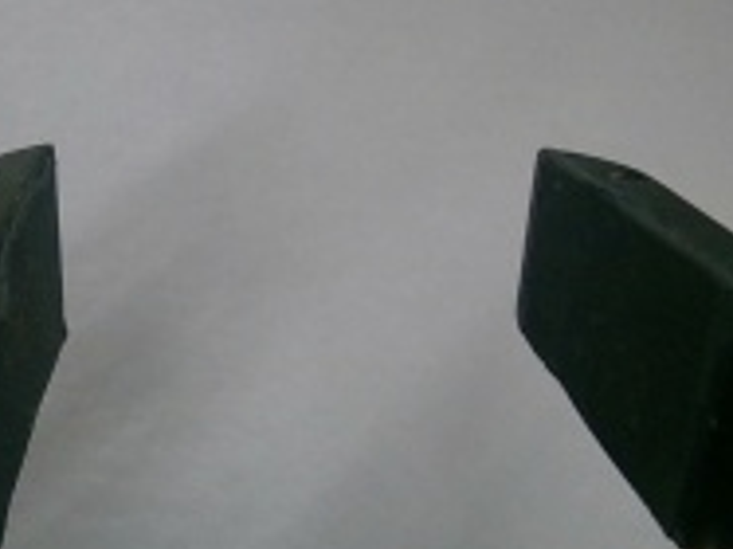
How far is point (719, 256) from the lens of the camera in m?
0.082

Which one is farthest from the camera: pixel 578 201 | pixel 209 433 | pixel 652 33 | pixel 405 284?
pixel 652 33

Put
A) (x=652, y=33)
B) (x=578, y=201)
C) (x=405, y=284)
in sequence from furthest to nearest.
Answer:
1. (x=652, y=33)
2. (x=405, y=284)
3. (x=578, y=201)

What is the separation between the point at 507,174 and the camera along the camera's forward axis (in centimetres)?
18.5

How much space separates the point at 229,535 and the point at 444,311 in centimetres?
5.9

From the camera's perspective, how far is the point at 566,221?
10.1cm

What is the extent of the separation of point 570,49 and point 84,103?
0.115 m

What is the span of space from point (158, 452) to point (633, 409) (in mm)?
77

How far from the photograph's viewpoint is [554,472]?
0.166 m

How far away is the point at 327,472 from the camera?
0.148 meters

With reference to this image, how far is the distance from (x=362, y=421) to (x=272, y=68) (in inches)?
2.83

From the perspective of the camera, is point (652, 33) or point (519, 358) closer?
point (519, 358)

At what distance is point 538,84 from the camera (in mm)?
198

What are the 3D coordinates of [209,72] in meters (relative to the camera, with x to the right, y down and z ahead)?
(-0.031, -0.040, 0.164)

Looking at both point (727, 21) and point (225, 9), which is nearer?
point (225, 9)

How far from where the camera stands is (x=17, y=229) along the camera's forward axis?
0.080m

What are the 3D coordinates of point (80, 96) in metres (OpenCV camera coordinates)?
(-0.054, -0.033, 0.151)

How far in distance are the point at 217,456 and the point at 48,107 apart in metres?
0.069

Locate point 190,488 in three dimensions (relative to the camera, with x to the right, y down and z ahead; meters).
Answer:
(-0.029, 0.034, 0.138)

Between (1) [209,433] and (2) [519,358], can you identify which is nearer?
(1) [209,433]

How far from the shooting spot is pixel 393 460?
154 millimetres

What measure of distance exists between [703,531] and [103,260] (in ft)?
0.323

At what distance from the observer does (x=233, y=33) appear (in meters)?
0.170
